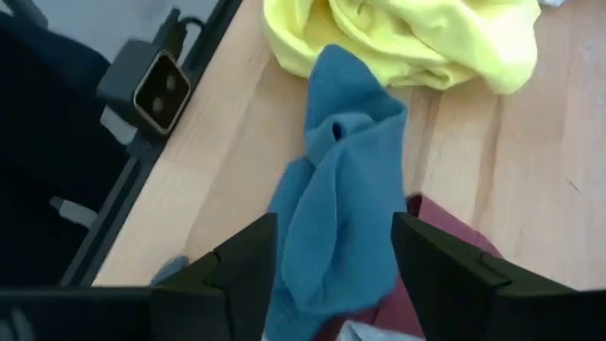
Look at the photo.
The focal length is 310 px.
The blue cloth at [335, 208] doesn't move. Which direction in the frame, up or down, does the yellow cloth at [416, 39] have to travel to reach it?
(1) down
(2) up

1

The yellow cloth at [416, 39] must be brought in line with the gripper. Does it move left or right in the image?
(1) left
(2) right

1

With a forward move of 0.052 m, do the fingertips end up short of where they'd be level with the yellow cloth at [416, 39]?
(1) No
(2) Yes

2

